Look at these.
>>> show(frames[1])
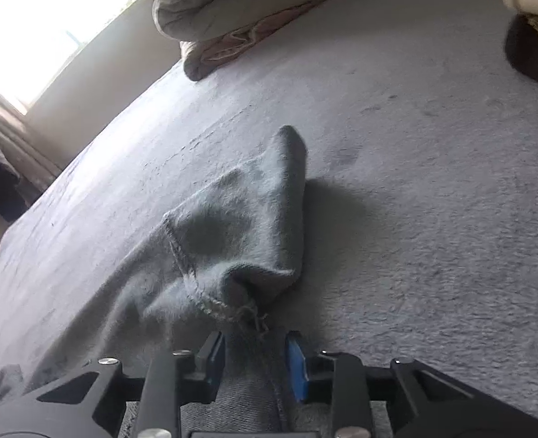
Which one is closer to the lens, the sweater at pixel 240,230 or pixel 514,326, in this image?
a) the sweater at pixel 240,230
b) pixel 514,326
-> b)
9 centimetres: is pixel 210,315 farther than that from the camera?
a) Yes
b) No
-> a)
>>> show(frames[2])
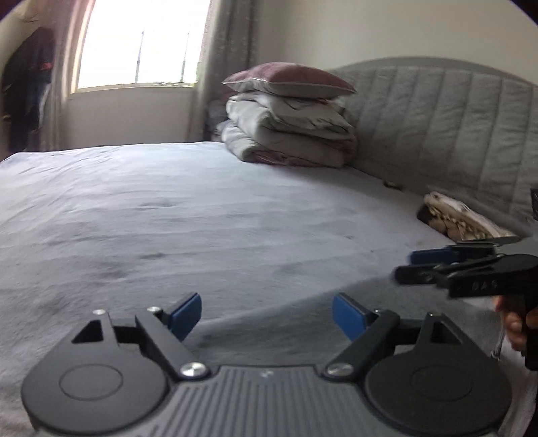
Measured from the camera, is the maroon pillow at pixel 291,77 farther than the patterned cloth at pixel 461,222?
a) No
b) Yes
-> b)
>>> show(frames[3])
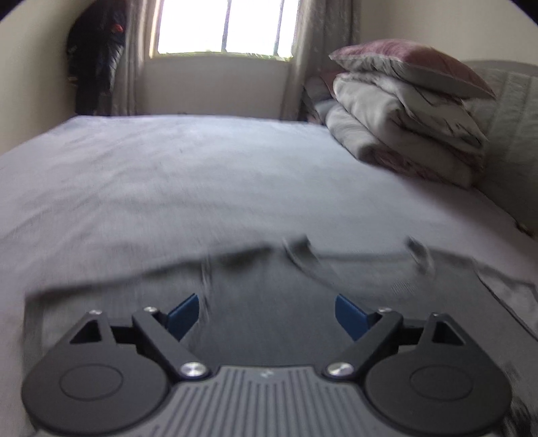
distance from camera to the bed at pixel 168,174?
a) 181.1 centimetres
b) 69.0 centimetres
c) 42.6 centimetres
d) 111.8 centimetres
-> c)
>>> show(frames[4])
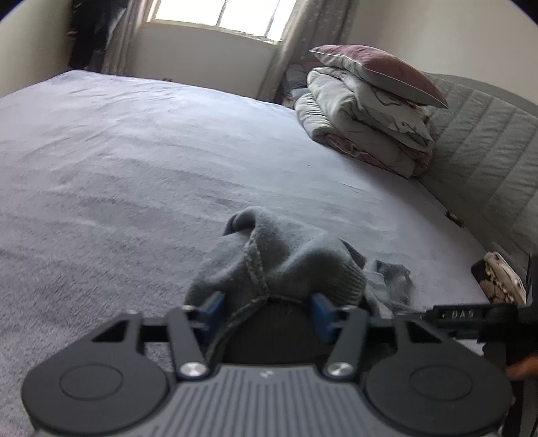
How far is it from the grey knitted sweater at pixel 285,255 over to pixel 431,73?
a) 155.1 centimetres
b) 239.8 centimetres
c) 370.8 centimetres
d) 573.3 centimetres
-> a)
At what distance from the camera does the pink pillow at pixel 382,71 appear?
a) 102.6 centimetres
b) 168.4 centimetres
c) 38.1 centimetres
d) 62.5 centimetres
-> d)
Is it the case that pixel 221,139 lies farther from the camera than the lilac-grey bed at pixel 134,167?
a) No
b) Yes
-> b)
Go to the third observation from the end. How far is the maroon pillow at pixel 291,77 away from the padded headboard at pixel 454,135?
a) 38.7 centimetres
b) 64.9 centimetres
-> b)
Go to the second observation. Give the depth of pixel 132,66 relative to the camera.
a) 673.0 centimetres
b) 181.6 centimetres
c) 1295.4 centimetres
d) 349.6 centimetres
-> b)
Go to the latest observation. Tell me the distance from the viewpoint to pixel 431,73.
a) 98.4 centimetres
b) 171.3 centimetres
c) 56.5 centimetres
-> a)
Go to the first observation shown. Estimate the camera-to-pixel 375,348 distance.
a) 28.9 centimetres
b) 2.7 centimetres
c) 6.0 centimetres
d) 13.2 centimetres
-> d)
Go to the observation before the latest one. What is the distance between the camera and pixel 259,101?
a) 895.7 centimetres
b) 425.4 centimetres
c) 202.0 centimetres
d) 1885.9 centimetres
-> c)
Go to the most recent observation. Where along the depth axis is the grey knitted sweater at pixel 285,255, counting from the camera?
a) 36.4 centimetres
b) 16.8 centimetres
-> b)
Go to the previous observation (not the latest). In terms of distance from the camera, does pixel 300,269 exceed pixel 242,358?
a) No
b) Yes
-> b)
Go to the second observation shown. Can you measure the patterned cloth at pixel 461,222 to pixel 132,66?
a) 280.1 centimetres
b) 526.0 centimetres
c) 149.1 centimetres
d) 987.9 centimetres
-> a)
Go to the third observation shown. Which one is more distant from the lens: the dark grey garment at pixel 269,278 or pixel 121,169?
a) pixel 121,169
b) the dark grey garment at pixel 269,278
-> a)
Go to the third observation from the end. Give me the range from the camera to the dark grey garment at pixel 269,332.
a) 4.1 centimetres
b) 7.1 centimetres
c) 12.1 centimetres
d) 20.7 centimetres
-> d)
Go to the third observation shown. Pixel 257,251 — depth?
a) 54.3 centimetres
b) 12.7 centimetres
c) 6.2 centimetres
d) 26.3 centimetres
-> d)
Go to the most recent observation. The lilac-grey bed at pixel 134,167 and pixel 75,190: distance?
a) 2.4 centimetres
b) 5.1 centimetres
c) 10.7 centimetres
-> c)
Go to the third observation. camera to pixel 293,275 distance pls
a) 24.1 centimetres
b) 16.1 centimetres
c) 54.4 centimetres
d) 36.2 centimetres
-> a)
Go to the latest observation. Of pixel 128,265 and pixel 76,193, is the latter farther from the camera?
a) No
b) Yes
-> b)
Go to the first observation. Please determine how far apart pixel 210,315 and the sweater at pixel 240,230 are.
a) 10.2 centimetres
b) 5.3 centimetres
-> b)
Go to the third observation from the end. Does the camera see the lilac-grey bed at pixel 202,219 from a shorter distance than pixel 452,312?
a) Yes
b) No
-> b)
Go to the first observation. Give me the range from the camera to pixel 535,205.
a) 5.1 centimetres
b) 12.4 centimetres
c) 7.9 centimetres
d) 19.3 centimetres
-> b)
